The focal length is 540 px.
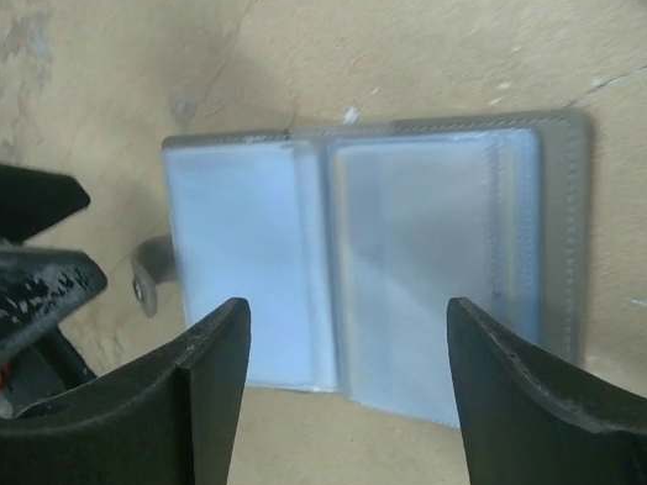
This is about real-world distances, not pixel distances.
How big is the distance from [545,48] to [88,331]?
284mm

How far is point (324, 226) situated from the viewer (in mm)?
191

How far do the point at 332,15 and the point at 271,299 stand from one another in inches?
4.09

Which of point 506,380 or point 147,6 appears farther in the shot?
point 147,6

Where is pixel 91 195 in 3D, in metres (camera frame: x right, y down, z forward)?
(-0.120, -0.024, 0.284)

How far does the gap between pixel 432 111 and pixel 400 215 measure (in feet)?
0.11

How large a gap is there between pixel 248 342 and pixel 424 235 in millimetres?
65

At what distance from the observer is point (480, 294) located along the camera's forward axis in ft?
0.53

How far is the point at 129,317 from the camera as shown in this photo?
11.44 inches

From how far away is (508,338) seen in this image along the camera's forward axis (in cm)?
10.7

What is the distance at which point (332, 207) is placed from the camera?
0.19m

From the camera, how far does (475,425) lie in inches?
4.44

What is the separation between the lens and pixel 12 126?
1.035ft

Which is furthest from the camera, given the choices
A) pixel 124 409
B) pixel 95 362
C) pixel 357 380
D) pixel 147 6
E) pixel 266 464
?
pixel 95 362

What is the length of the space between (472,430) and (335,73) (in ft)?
0.41

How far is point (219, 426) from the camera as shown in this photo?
0.12m

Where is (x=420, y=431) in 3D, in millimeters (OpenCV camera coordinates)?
(36, 70, 196)

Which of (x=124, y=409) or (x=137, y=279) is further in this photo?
(x=137, y=279)

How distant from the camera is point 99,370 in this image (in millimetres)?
323

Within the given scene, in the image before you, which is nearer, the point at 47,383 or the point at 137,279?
the point at 137,279

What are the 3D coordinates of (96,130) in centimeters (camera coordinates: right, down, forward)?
(-11.1, -5.5, 26.9)

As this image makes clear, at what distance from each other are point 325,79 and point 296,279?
0.237ft

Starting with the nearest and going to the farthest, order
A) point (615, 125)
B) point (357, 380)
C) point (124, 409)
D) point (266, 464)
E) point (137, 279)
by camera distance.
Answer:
point (124, 409) < point (615, 125) < point (357, 380) < point (266, 464) < point (137, 279)
